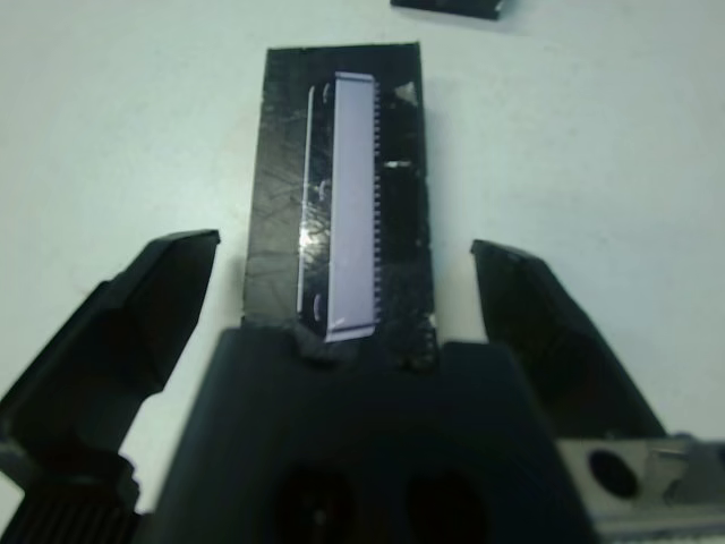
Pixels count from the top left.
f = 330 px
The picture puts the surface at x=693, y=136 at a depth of 13 centimeters.
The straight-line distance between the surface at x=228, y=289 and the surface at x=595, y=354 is 11 centimeters.
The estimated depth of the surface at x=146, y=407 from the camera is 11 centimeters.
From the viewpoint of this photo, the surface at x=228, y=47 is 15 centimeters away.
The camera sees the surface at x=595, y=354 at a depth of 6 centimeters.
